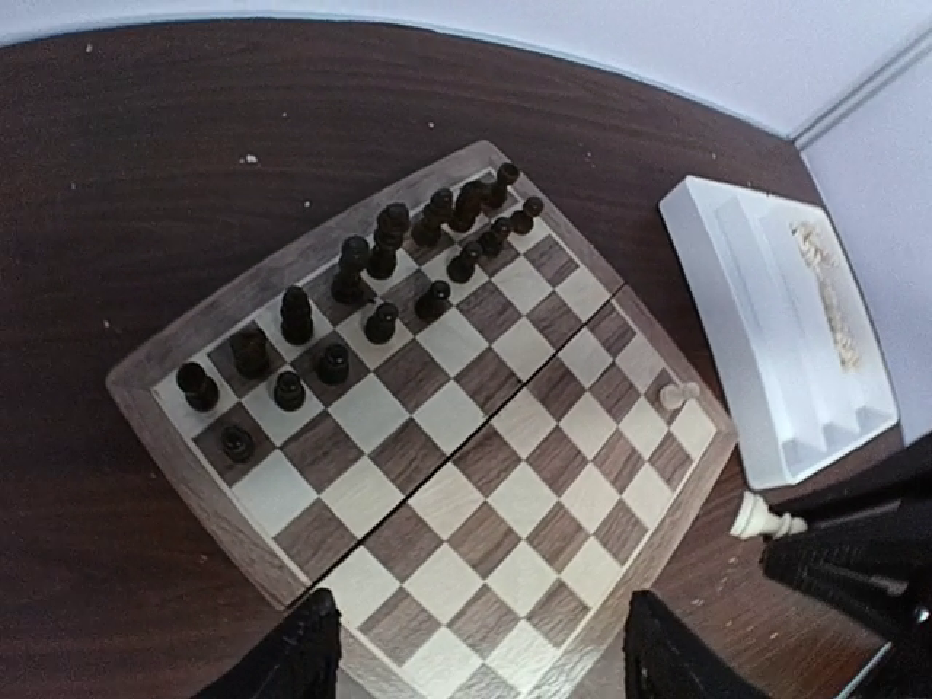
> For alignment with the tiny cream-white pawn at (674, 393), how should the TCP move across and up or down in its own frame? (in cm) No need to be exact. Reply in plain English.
Move 12 cm to the right and 6 cm down.
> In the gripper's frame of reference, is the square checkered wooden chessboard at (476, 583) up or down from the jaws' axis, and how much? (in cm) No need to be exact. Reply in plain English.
You'd move 11 cm down.
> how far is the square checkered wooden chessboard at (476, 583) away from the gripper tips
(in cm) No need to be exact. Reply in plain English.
I estimate 15 cm.
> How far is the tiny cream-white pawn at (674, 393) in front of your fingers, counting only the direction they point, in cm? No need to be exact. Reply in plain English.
Around 21 cm forward.
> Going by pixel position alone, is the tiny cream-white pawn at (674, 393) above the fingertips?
Yes.
